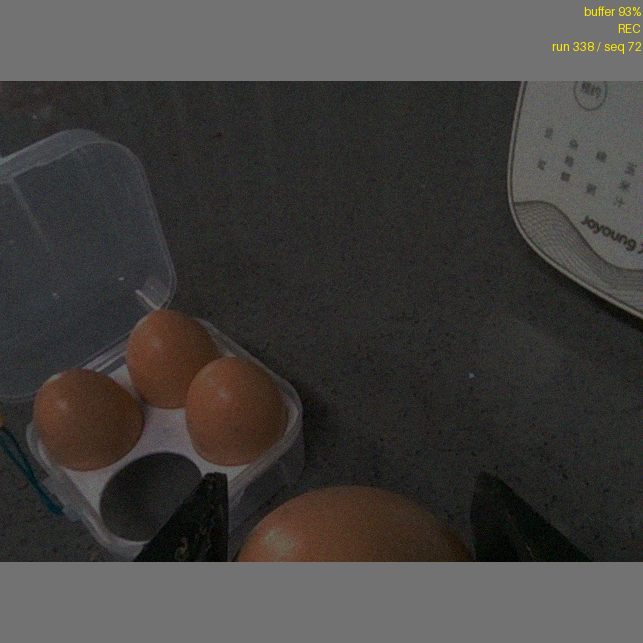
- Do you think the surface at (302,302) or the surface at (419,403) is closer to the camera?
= surface at (419,403)
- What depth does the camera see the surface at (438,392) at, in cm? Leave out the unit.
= 29.5
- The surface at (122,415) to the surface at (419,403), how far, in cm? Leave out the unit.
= 14.1
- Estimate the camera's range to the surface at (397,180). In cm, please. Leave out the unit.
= 44.3
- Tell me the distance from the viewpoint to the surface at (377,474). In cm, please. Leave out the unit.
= 26.5
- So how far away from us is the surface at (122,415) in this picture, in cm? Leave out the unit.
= 24.6
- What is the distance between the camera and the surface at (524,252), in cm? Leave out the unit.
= 36.7
